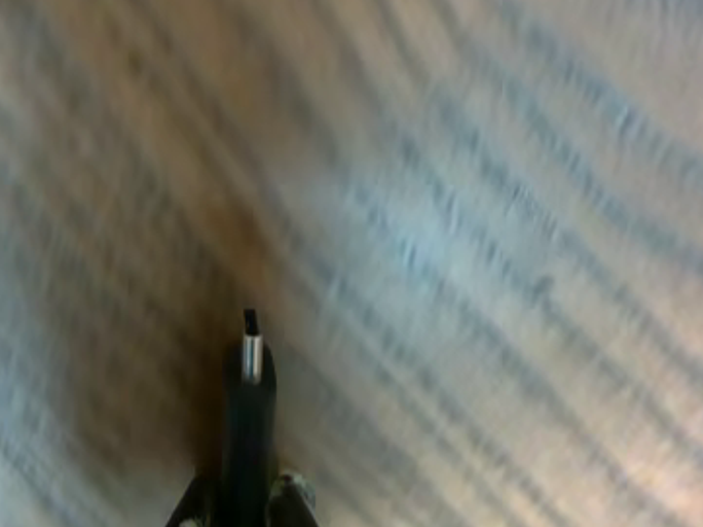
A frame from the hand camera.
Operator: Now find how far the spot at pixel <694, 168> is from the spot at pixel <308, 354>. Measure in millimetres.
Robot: 61 millimetres
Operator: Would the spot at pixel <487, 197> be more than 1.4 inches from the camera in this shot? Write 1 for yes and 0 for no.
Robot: 1
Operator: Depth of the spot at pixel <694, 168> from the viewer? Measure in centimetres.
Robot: The camera is 9.9 centimetres from the spot at pixel <694, 168>.
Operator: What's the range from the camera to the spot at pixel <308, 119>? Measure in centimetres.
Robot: Roughly 8.1 centimetres.
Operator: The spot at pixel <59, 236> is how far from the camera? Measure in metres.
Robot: Approximately 0.076 metres.
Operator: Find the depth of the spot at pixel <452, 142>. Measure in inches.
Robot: Roughly 3.4 inches.
